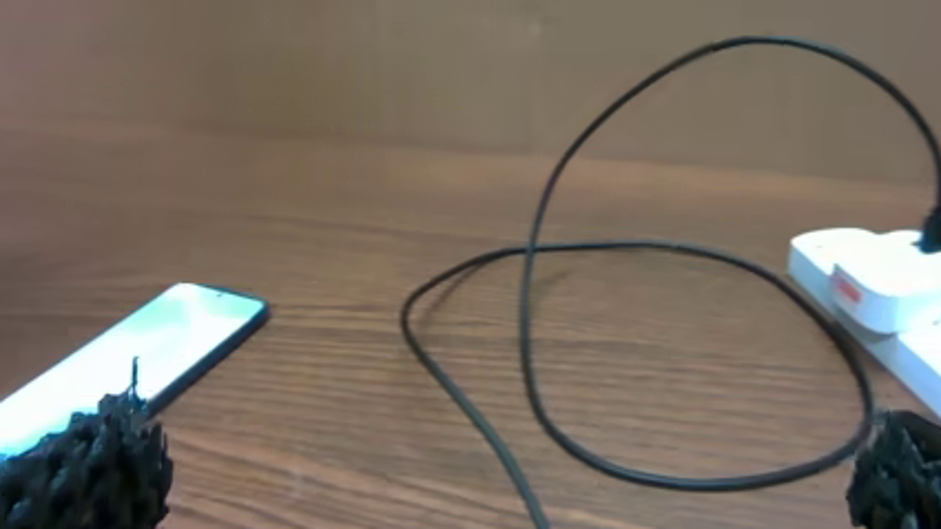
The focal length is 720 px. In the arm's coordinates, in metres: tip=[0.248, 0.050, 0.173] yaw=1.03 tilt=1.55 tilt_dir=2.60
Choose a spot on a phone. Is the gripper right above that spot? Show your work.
Phone: pixel (184, 330)
Where the gripper would land: below the image
Error right in the image ~ -0.205 m
Error up in the image ~ 0.262 m
Image right, in the arm's axes = (cos(yaw), sin(yaw)) = (cos(1.03), sin(1.03)) = (0.515, 0.857)
Image up, in the arm's axes = (-sin(yaw), cos(yaw)) = (-0.857, 0.515)
Move = error right * image right + error up * image up = -0.205 * (0.515, 0.857) + 0.262 * (-0.857, 0.515) = (-0.330, -0.041) m
Target = tip + move = (0.248, 0.050) + (-0.330, -0.041) = (-0.082, 0.009) m
Distance to move = sqrt((-0.330)**2 + (-0.041)**2) = 0.333 m
Lined up (within 0.02 m)? 0.333 >= 0.02, so no
